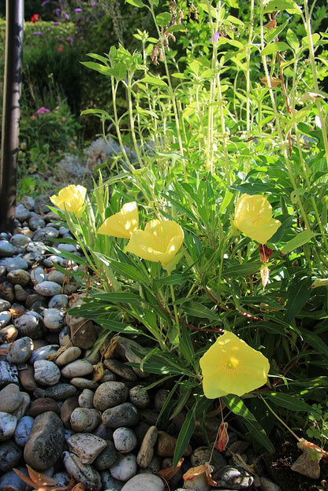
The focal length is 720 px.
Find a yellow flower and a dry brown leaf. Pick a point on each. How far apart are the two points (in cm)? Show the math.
Yellow flower: at (232, 367), depth ≈ 78.5 cm
Dry brown leaf: at (309, 459), depth ≈ 90.5 cm
Difference across the image ≈ 17.3 cm
Depth difference = 90.5 - 78.5 = 12.0 cm
Straight-line distance = sqrt(difference across the image^2 + depth difference^2) = sqrt(17.3^2 + 12.0^2) = 21.1 cm
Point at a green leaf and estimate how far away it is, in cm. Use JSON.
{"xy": [184, 436], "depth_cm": 88.9}
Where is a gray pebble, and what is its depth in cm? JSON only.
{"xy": [45, 441], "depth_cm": 93.4}
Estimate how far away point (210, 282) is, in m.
0.931
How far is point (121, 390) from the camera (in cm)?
100.8
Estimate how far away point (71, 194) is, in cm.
97.1
